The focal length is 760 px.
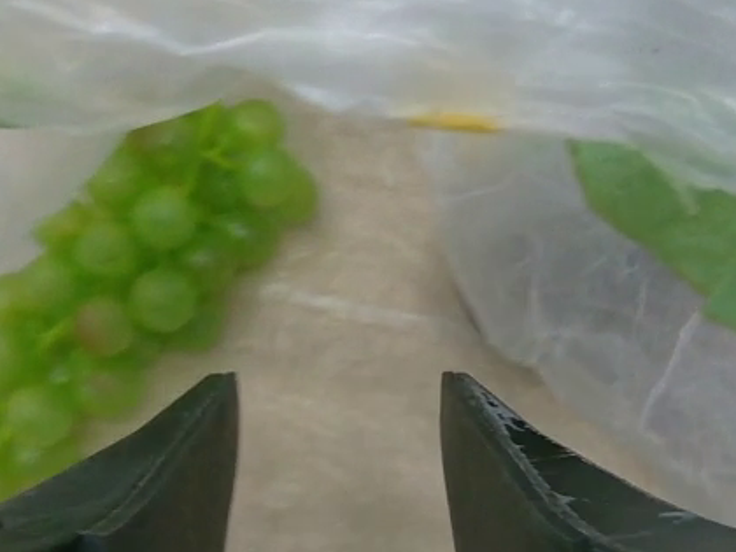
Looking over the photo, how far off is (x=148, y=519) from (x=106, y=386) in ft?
0.470

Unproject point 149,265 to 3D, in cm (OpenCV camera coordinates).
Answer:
(-6.3, -0.3, 21.8)

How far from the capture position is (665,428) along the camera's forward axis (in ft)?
0.728

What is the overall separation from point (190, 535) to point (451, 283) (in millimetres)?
149

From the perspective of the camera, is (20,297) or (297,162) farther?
(297,162)

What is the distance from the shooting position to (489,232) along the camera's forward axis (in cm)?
24.3

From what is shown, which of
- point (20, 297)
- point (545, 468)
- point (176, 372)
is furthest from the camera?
point (176, 372)

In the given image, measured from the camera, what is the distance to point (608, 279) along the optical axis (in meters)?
0.235

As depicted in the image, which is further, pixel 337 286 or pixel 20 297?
pixel 337 286

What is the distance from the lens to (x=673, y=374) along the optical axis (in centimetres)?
22.6

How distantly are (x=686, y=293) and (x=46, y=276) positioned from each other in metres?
0.187

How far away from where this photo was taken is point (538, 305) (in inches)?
9.21

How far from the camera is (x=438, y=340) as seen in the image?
233mm

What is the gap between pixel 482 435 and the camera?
0.352 feet

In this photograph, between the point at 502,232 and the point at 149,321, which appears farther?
the point at 502,232

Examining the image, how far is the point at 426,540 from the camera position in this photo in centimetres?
21.5

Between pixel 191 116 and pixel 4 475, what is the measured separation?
117 millimetres

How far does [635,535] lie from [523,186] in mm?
185

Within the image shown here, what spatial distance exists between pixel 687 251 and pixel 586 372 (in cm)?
4.8

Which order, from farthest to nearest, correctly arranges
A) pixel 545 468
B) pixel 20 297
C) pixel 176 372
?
1. pixel 176 372
2. pixel 20 297
3. pixel 545 468

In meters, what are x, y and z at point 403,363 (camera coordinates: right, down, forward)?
(0.011, 0.026, 0.232)

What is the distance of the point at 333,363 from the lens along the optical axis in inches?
9.16

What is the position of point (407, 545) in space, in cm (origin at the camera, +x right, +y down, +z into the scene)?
(1.1, 7.6, 21.5)
